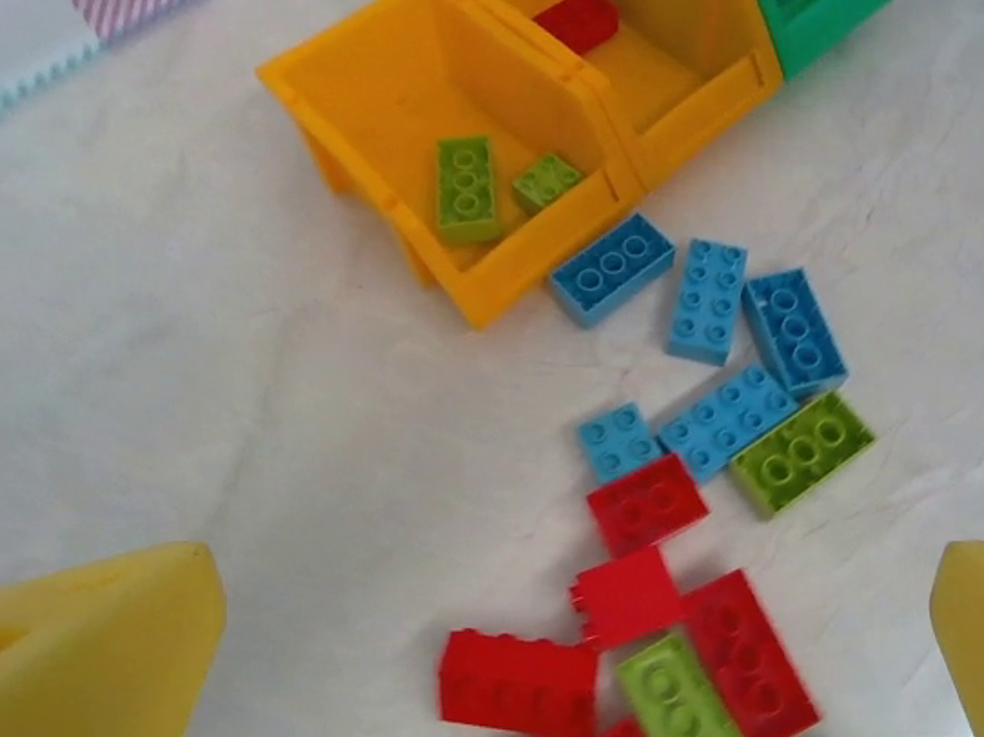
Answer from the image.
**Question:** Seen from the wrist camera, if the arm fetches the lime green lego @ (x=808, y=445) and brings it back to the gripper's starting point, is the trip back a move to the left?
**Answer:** yes

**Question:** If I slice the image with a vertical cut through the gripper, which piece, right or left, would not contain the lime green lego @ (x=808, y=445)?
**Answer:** left

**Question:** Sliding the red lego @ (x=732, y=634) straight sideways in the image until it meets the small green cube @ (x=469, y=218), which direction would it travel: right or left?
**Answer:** left

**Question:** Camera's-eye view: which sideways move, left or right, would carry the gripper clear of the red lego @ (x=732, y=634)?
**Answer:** left

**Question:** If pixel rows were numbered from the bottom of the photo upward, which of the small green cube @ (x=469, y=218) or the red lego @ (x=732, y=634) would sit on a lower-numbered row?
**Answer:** the red lego

